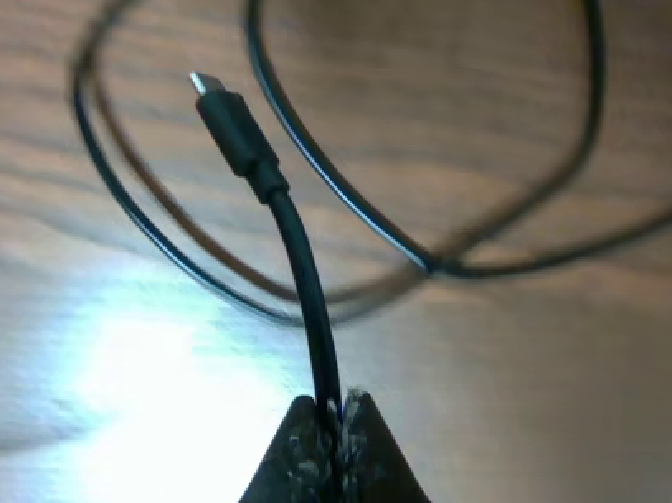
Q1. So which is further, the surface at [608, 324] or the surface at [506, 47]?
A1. the surface at [608, 324]

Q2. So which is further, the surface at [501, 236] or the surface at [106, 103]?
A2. the surface at [501, 236]

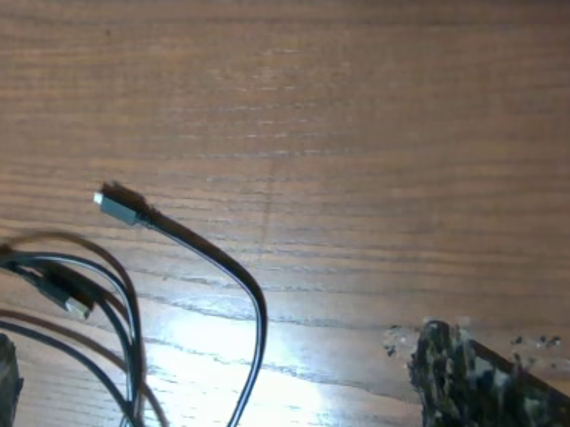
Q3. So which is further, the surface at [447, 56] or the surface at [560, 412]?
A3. the surface at [447, 56]

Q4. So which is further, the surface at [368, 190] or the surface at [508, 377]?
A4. the surface at [368, 190]

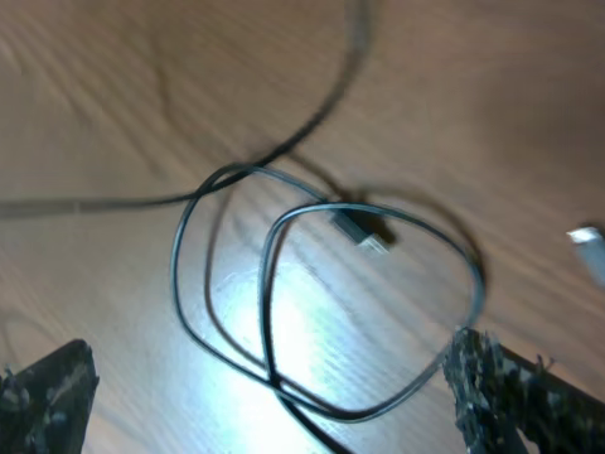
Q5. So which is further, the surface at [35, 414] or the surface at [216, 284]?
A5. the surface at [216, 284]

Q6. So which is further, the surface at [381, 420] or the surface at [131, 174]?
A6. the surface at [131, 174]

